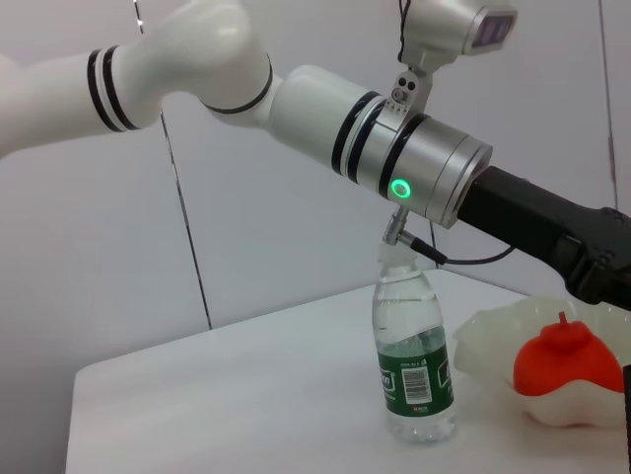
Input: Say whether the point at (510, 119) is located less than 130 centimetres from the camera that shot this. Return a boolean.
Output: True
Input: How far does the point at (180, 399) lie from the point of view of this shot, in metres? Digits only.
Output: 0.694
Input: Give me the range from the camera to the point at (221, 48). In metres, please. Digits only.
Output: 0.385
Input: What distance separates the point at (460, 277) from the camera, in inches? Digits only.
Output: 38.0
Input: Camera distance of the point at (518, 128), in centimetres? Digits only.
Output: 76.6
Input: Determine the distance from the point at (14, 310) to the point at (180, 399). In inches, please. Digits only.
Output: 12.6
